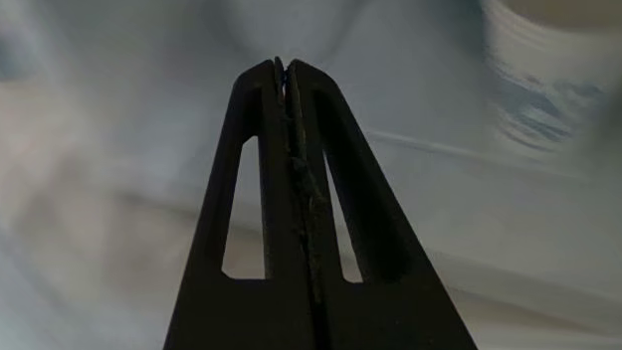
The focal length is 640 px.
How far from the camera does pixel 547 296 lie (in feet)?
1.084

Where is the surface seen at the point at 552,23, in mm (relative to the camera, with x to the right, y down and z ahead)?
(100, -64, 280)

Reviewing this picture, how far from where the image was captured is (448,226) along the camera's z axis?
1.134 ft

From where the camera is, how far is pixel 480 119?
37.2 centimetres

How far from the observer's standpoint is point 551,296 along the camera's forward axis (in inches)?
13.00

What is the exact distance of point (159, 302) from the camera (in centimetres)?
44.9

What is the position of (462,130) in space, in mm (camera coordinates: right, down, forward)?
(82, -26, 370)

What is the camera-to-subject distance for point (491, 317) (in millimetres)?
355

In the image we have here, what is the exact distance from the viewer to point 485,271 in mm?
335

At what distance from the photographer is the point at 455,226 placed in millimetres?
345

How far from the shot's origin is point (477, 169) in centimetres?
35.7
